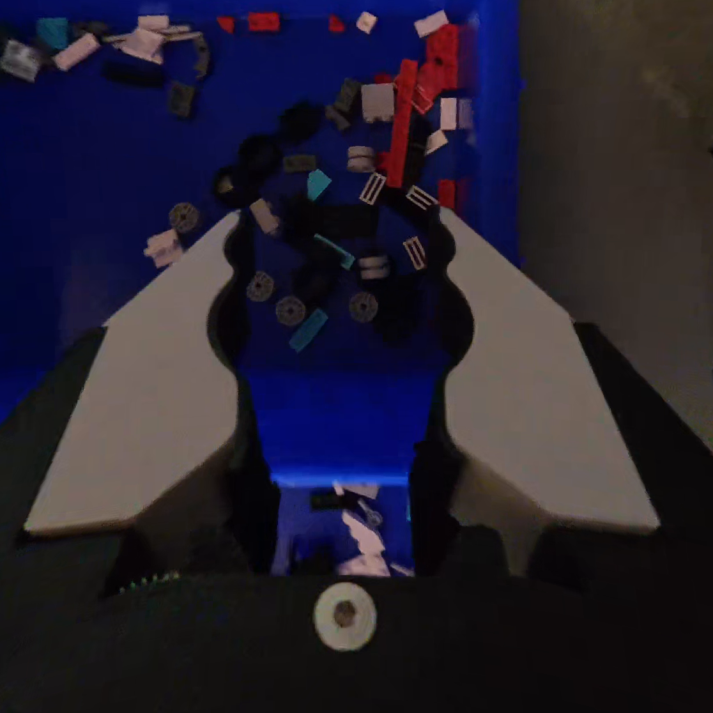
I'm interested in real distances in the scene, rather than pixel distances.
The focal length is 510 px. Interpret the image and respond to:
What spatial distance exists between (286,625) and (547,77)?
0.279 meters

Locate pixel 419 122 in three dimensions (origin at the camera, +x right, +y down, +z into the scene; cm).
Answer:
(3.3, -12.1, 24.7)

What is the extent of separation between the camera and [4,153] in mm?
258

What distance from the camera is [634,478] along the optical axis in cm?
7.2

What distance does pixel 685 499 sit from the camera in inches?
2.75

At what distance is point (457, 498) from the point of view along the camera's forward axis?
7.7 cm

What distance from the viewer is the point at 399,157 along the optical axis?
24.4 centimetres

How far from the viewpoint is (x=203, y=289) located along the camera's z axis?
0.329 ft

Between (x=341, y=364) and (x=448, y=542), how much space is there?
0.315 feet

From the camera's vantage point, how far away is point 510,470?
2.84 inches

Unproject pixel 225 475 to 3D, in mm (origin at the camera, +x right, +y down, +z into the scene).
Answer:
(-18, 15, 73)

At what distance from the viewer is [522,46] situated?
0.246 m

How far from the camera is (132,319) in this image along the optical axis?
0.307 ft

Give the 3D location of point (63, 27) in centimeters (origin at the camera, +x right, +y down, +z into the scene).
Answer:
(-15.4, -17.4, 24.2)
